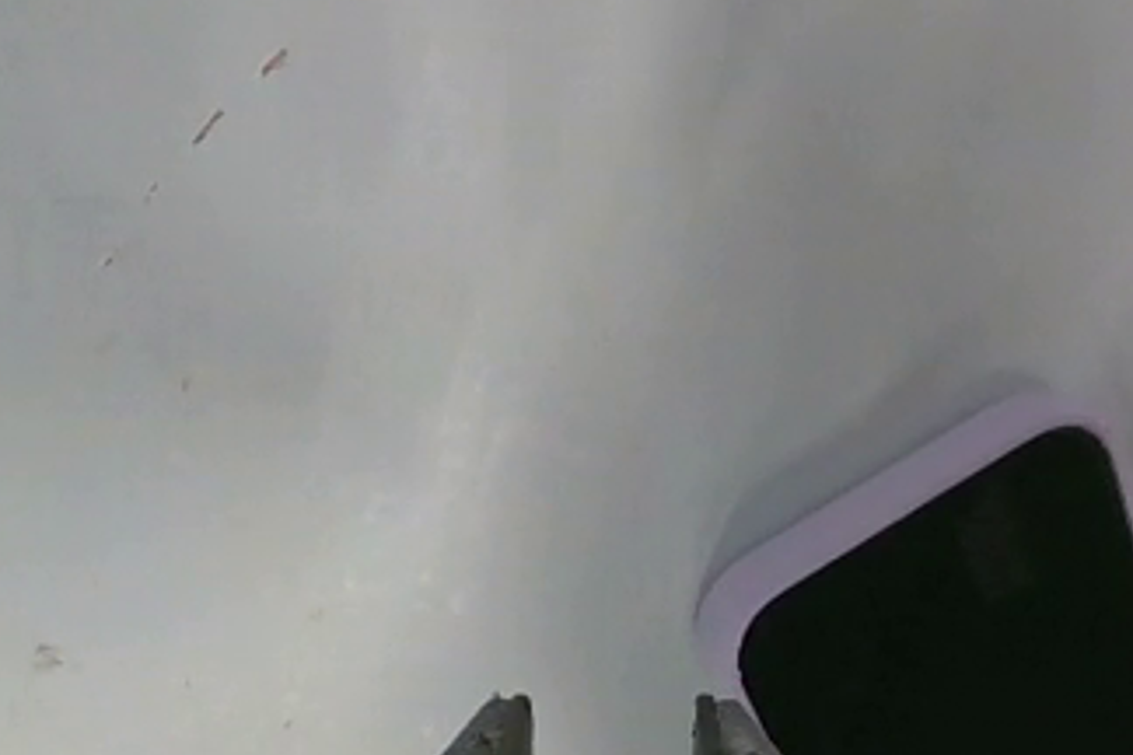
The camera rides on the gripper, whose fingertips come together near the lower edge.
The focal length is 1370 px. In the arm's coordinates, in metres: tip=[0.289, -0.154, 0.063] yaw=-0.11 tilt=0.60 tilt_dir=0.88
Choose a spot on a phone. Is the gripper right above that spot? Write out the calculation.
Phone: at (984, 669)
Spot straight below the gripper: (488, 568)
Offset right in the picture ≈ 0.079 m
Offset up in the picture ≈ -0.026 m
Picture right, in the arm's axes = (cos(yaw), sin(yaw)) = (cos(-0.11), sin(-0.11)) = (0.994, -0.110)
Picture up, in the arm's axes = (-sin(yaw), cos(yaw)) = (0.110, 0.994)
Move = offset right × picture right + offset up × picture up = 0.079 × (0.994, -0.110) + (-0.026) × (0.110, 0.994) = (0.076, -0.035) m
Target = tip + move = (0.289, -0.154) + (0.076, -0.035) = (0.365, -0.189) m
Length of the move = √(0.076² + (-0.035)²) = 0.084 m
Lined up (within 0.02 m)? 0.084 ≥ 0.02, so no
